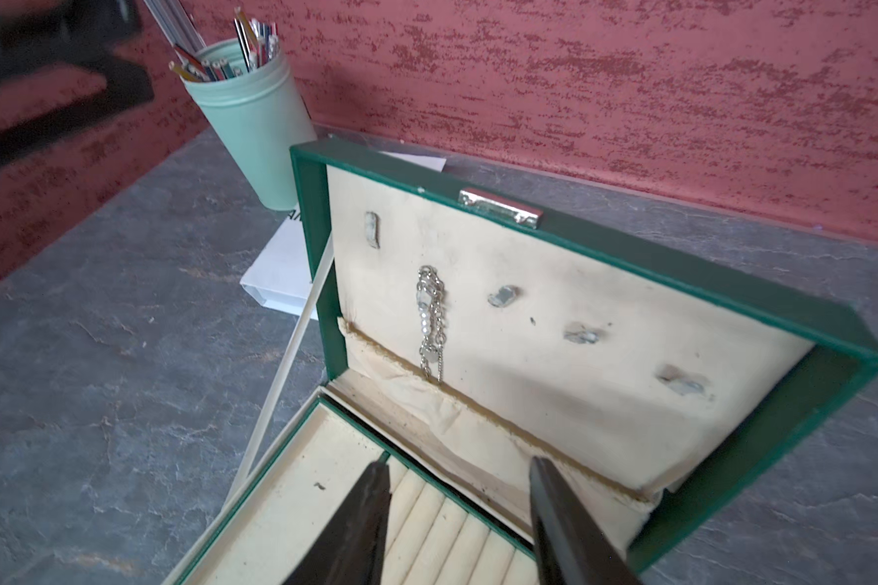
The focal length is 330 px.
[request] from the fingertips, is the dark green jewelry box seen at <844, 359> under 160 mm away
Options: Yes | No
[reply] Yes
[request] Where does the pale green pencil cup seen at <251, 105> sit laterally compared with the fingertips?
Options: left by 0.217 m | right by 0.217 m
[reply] left by 0.217 m
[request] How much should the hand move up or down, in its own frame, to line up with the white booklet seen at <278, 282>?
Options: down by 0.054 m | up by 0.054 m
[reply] down by 0.054 m
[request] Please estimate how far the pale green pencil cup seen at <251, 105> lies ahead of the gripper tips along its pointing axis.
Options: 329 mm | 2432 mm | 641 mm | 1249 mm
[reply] 329 mm
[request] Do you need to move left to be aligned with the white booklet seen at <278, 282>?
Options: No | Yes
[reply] Yes
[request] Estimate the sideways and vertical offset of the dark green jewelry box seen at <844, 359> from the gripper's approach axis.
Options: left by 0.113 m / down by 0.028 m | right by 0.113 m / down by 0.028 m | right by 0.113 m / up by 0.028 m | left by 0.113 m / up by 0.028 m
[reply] right by 0.113 m / up by 0.028 m
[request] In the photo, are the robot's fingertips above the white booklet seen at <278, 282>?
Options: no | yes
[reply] no
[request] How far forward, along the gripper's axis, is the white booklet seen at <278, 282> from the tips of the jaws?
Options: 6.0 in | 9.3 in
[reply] 9.3 in
